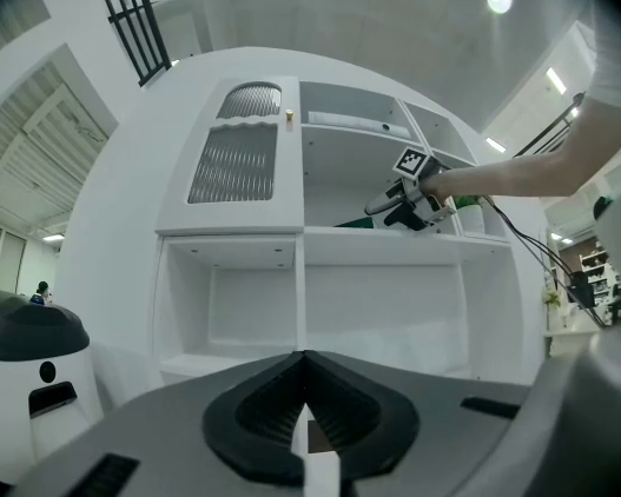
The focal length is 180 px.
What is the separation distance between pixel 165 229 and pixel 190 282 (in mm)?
148

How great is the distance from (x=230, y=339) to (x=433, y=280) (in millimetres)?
730

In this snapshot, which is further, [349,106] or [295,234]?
[349,106]

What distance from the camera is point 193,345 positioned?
0.352 meters

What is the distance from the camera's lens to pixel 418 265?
61.2 cm

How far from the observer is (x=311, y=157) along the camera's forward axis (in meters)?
0.542

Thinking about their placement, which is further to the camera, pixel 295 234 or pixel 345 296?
pixel 345 296

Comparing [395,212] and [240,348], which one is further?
[240,348]

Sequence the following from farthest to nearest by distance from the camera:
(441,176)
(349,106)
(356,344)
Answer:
(349,106), (356,344), (441,176)

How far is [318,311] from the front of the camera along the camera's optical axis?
51.3 cm

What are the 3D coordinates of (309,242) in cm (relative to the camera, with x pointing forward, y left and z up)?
(37.2, 0.2, 1.4)

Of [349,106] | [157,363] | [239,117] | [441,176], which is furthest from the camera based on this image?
[349,106]

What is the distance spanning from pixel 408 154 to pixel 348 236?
0.779 feet

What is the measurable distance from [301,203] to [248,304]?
0.341m

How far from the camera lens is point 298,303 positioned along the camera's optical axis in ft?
0.954

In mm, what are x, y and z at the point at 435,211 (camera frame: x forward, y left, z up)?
(327, -257, 79)

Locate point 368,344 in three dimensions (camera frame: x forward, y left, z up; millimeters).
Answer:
(497, -183, -295)

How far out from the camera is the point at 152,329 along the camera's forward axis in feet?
0.772

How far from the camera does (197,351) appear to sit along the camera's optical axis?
34.3 cm

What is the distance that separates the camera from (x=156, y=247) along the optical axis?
0.930 ft

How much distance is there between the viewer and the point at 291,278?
533 mm

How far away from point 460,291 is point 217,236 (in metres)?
0.867

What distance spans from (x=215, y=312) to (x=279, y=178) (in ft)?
1.371
